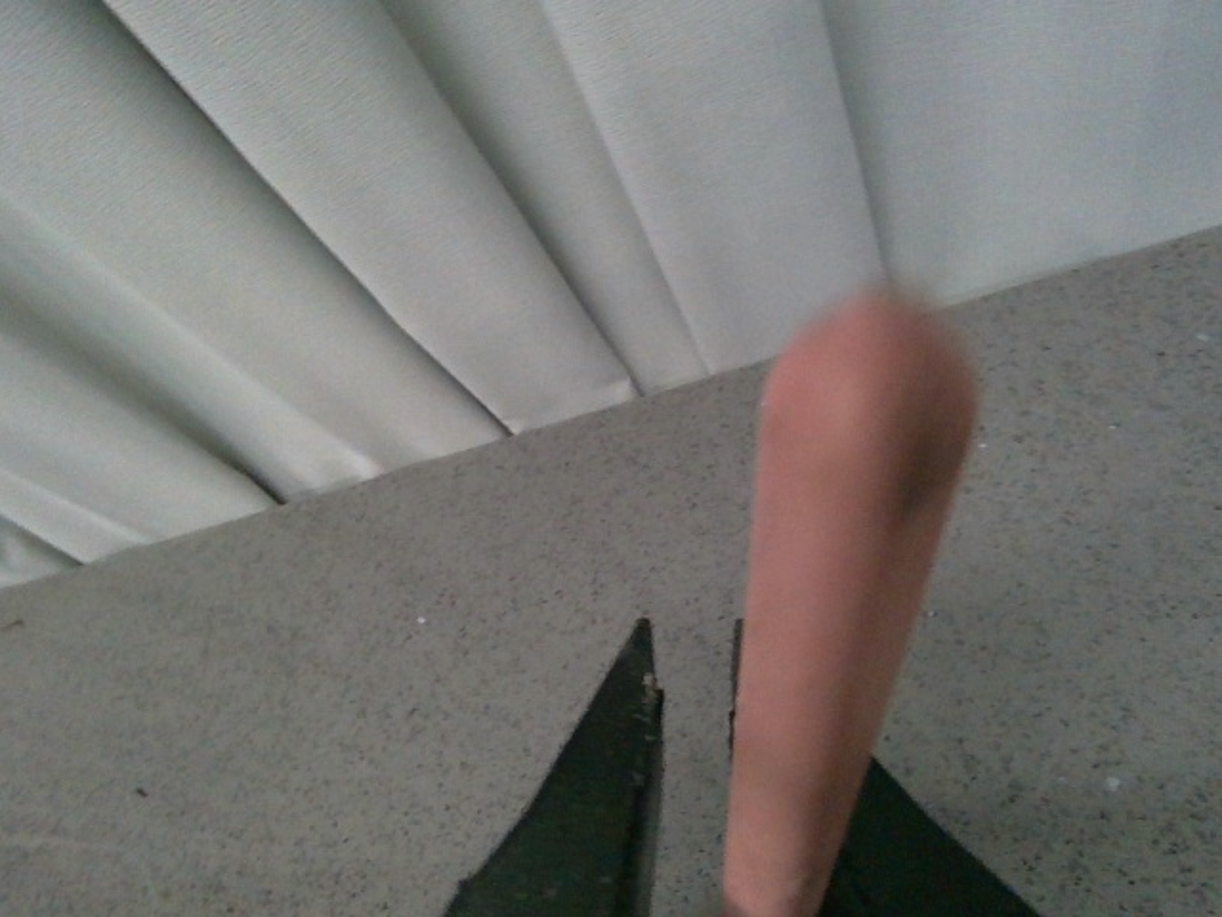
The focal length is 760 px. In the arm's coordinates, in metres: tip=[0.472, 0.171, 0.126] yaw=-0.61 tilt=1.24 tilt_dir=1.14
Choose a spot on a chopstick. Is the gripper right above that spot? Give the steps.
Chopstick: at (841, 595)
Going straight down, the gripper lands at: (930, 897)
Offset right in the picture ≈ 0.028 m (as if seen from straight overhead; perspective puts the point's pixel left of the landing spot)
Offset up in the picture ≈ -0.023 m (as if seen from straight overhead; perspective puts the point's pixel above the landing spot)
Picture right, in the arm's axes = (cos(yaw), sin(yaw)) = (cos(-0.61), sin(-0.61)) = (0.820, -0.573)
Picture up, in the arm's axes = (-sin(yaw), cos(yaw)) = (0.573, 0.820)
Move = offset right * picture right + offset up * picture up = 0.028 * (0.820, -0.573) + (-0.023) * (0.573, 0.820) = (0.010, -0.035) m
New position = tip + move = (0.472, 0.171) + (0.010, -0.035) = (0.482, 0.136) m
Distance to move = sqrt(0.010^2 + (-0.035)^2) = 0.036 m
Lined up (within 0.02 m)? 0.036 >= 0.02, so no
